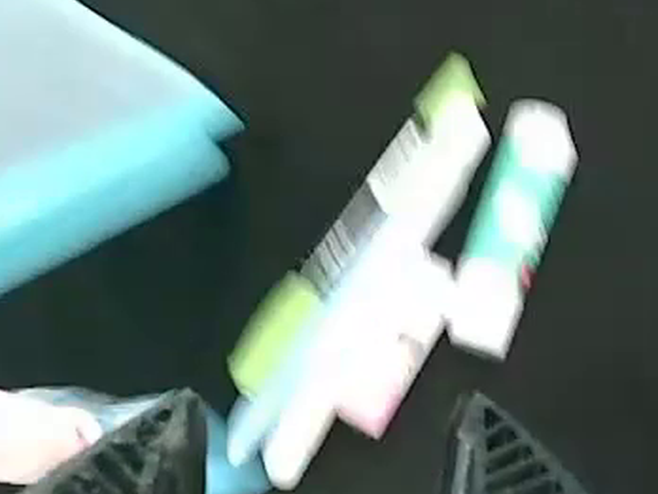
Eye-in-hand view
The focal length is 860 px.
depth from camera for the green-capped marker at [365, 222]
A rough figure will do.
30 cm
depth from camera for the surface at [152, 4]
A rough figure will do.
30 cm
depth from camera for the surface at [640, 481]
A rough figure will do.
31 cm
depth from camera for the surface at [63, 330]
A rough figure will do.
29 cm
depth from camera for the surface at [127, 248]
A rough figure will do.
29 cm
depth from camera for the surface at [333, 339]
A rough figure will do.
29 cm
